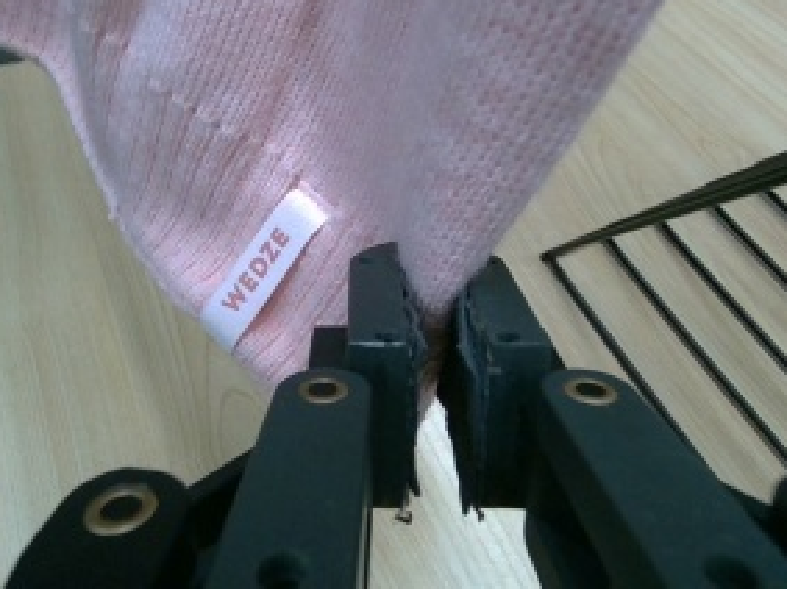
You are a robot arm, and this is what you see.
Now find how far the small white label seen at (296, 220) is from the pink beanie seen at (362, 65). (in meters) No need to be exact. 0.04 m
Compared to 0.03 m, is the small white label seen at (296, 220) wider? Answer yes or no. no
